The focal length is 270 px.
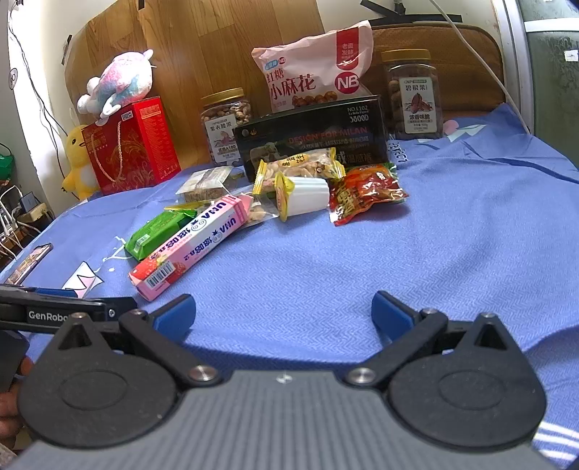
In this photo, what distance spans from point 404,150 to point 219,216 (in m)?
0.290

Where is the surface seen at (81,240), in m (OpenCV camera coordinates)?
(-0.337, 0.016, 0.357)

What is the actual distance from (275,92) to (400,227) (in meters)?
0.393

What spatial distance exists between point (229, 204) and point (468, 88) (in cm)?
54.2

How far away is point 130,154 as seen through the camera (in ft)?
1.689

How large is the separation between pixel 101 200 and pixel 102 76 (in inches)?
11.35

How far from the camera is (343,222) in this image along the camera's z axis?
0.745 ft

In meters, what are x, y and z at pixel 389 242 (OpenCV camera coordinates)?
(0.079, 0.008, 0.190)

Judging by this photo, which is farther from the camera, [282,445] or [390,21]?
[390,21]

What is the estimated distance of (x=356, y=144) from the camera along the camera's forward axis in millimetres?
305

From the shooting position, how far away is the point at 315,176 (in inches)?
10.59

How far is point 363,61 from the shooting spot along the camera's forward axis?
392 millimetres

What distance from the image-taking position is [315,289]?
16.9 centimetres

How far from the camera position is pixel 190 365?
0.191ft

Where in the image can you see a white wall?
(34, 120)

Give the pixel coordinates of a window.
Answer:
(553,72)

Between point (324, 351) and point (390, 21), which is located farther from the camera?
point (390, 21)

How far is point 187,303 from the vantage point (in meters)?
0.124

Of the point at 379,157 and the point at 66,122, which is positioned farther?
the point at 66,122
